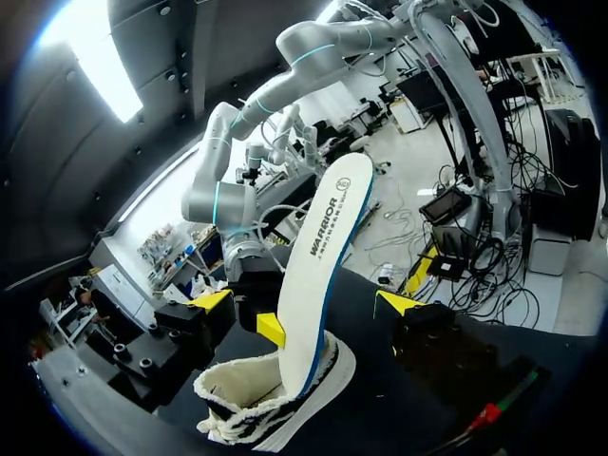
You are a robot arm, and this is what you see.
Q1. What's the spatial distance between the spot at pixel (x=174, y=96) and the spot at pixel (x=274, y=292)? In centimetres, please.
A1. As the crow flies, the spot at pixel (x=174, y=96) to the spot at pixel (x=274, y=292) is 420.2 cm.

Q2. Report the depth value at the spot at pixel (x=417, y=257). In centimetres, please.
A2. From the viewpoint of this photo, the spot at pixel (x=417, y=257) is 116.7 cm away.

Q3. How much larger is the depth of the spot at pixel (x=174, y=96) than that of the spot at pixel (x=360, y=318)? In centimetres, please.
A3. With the spot at pixel (x=360, y=318) set to zero depth, the spot at pixel (x=174, y=96) sits at 235.8 cm.

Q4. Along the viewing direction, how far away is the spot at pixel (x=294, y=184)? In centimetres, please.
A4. The distance from the camera to the spot at pixel (x=294, y=184) is 150.7 cm.

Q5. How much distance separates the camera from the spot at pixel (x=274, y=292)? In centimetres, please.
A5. By my estimate, the spot at pixel (x=274, y=292) is 26.1 cm from the camera.

